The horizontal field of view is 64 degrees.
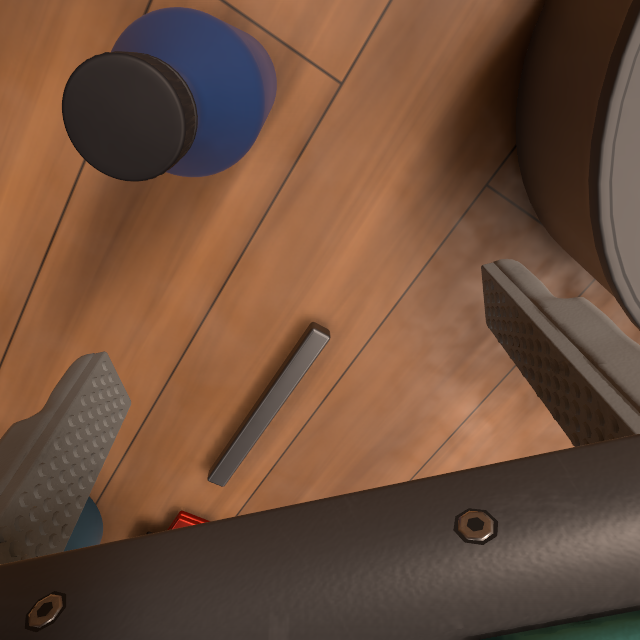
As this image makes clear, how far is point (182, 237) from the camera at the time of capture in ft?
1.197

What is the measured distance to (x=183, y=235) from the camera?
36.4 cm

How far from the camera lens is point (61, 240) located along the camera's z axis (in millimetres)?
362

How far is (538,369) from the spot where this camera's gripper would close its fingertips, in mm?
67

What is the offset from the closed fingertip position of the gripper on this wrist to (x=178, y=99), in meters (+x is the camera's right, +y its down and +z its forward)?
(-0.027, -0.058, -0.029)

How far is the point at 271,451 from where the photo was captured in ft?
1.502

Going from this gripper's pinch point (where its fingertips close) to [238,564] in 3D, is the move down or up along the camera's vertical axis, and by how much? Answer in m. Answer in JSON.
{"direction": "down", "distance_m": 0.023}

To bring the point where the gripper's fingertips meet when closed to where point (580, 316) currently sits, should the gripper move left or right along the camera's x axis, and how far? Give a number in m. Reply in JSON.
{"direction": "right", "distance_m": 0.062}

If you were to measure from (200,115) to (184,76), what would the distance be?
12 mm

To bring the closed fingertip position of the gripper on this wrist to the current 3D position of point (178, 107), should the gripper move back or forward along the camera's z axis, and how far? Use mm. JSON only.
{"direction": "back", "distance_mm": 28}

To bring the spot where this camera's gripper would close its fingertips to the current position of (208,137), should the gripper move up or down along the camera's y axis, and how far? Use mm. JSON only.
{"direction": "up", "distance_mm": 67}

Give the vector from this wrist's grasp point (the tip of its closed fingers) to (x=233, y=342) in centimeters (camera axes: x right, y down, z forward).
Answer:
(-6.2, 1.3, 25.3)

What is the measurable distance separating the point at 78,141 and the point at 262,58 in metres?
0.138

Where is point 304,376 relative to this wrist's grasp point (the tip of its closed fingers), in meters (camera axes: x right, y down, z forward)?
(-0.006, 0.042, 0.270)

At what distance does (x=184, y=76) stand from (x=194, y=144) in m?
0.022

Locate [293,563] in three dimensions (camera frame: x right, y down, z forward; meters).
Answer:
(-0.003, 0.027, 0.058)

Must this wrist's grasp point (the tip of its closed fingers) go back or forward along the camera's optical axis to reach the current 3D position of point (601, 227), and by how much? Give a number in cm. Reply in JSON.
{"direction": "forward", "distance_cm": 8.5}

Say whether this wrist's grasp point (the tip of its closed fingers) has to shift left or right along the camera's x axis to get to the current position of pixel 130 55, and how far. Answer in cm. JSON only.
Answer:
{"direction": "left", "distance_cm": 3.7}

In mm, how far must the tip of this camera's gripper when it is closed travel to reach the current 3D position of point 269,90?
136

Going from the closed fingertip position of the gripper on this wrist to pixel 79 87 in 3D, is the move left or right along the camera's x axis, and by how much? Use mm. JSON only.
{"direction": "left", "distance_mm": 50}
